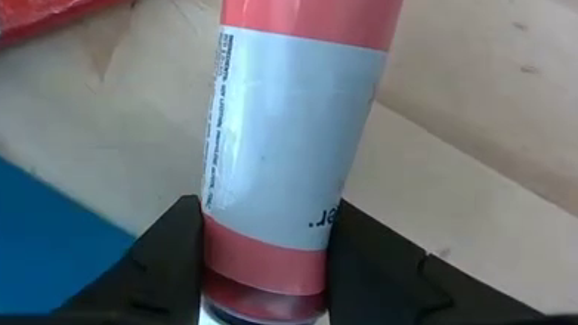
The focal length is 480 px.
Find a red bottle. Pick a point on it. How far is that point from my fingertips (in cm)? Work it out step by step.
Where the fingertips would meet: pixel (263, 212), depth ≈ 11.0 cm
Red bottle: pixel (296, 93), depth ≈ 7.5 cm
Forward = object depth - fingertip depth = 7.5 - 11.0 = -3.5 cm
Right of the fingertips ≈ 0.2 cm
Down from the fingertips ≈ -2.5 cm
Distance = √(forward² + right² + down²) = √((-3.5)² + 0.2² + (-2.5)²) = 4.3 cm
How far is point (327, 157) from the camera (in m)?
0.08
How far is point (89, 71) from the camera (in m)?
0.18
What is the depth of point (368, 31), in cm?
7.5
